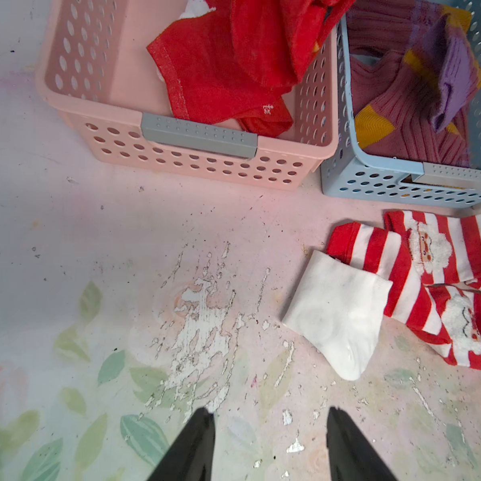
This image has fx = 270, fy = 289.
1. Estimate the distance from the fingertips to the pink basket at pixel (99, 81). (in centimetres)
The gap is 29.5 cm.
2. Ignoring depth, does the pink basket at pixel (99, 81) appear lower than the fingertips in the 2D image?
No.
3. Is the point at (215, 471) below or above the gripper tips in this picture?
In the picture, the point at (215, 471) is below the gripper tips.
